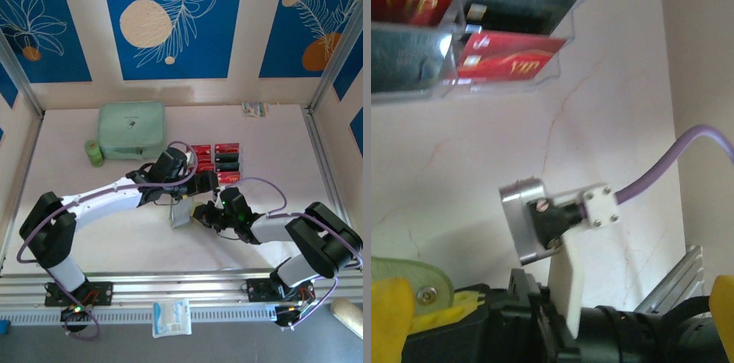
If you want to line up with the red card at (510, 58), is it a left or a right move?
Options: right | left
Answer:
left
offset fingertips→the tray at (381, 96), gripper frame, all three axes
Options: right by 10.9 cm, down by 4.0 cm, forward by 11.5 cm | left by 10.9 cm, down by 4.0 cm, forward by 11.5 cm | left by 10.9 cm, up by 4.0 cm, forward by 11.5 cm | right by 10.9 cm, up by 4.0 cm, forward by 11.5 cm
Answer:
left by 10.9 cm, up by 4.0 cm, forward by 11.5 cm
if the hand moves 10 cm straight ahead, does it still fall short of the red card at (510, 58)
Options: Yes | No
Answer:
Yes
